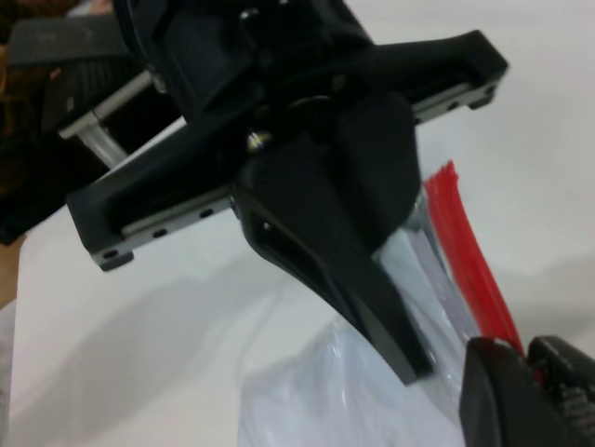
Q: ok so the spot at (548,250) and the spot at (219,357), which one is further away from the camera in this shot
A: The more distant is the spot at (219,357).
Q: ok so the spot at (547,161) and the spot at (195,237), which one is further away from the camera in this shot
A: The more distant is the spot at (195,237).
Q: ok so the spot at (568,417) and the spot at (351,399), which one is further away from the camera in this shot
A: The more distant is the spot at (351,399).
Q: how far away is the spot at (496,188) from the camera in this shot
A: 13.4in from the camera.
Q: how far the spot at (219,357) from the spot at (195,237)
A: 5.0in
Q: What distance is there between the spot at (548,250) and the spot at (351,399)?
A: About 5.1in.
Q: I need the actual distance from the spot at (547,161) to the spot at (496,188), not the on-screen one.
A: About 1.2in.
